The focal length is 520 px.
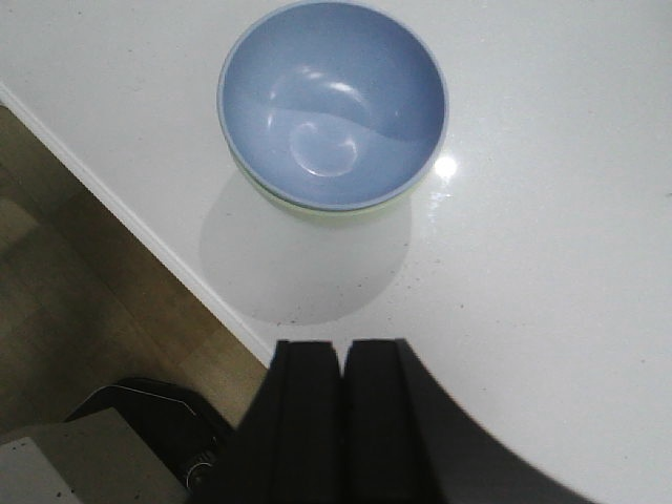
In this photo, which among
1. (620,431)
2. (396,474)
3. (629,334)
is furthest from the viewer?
(629,334)

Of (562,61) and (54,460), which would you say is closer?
(562,61)

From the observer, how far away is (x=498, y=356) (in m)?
0.326

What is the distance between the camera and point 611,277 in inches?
13.72

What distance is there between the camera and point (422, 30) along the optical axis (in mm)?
438

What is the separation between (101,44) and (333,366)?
16.29 inches

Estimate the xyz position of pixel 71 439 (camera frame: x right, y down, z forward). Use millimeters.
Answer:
(-362, 277, 725)

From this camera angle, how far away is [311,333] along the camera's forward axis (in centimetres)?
32.9

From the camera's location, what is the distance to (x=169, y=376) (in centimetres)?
110.8

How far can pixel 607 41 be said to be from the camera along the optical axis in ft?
1.433

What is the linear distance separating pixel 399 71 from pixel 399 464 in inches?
11.74

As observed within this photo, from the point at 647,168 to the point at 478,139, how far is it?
124mm

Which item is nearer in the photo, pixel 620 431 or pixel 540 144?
pixel 620 431

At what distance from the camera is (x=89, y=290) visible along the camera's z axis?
3.895ft

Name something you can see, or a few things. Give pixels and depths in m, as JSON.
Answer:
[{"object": "green bowl", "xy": [324, 213], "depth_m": 0.306}, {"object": "blue bowl", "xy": [333, 99], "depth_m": 0.367}]

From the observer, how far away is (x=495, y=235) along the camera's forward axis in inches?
14.17

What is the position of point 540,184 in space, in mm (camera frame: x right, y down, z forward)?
(151, -40, 378)

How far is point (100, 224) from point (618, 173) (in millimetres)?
1158
